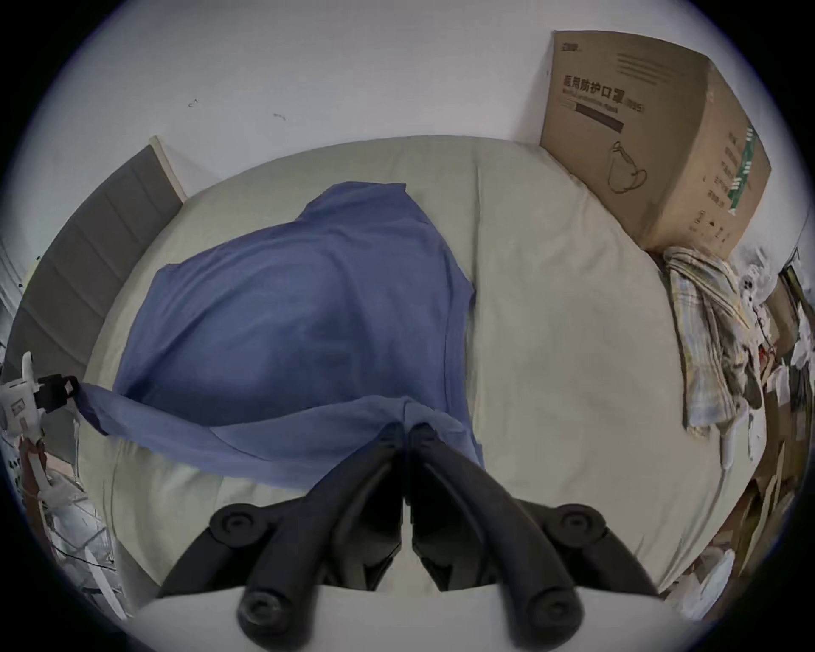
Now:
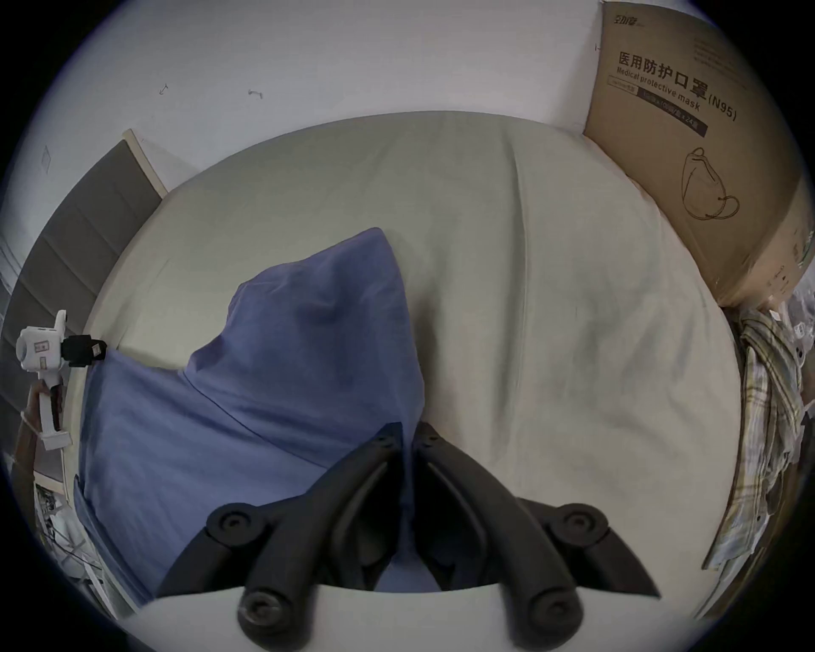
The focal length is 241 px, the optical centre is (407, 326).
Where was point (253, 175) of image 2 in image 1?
[293, 181]
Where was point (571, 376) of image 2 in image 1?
[508, 265]
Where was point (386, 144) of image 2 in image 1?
[393, 163]
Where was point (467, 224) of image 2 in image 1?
[449, 207]
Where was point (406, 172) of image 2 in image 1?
[411, 181]
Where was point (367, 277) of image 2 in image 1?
[401, 229]
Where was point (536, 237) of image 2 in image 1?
[488, 211]
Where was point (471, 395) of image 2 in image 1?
[458, 270]
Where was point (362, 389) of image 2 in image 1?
[407, 270]
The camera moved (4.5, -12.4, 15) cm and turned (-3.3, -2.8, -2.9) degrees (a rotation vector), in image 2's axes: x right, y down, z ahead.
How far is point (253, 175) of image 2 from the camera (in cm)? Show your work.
Same point in image 1: (293, 181)
Lens distortion: too large to triangulate
Depth ≈ 33.6 cm
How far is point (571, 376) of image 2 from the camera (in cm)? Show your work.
Same point in image 1: (508, 265)
Lens distortion: too large to triangulate
Depth ≈ 13.3 cm
